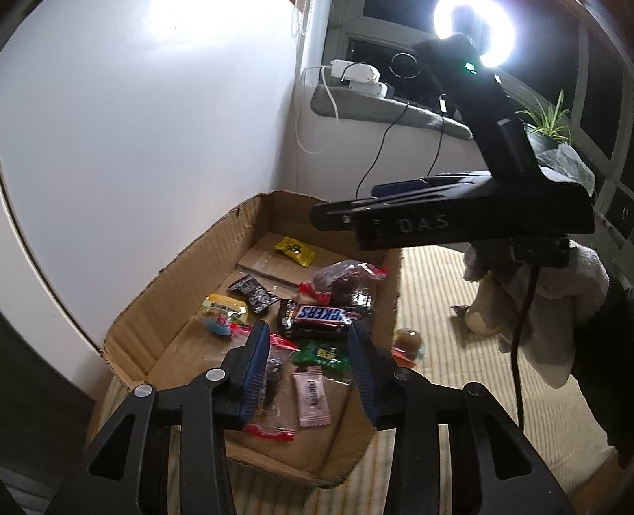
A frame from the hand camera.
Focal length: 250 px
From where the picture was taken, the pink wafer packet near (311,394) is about 16.4 centimeters away.
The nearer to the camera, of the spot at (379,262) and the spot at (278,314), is the spot at (278,314).
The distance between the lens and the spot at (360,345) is 9.8 centimeters.
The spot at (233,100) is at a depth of 28.5 centimeters.
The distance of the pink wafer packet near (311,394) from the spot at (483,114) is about 19.8 centimeters.
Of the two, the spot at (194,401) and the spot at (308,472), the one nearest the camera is the spot at (194,401).
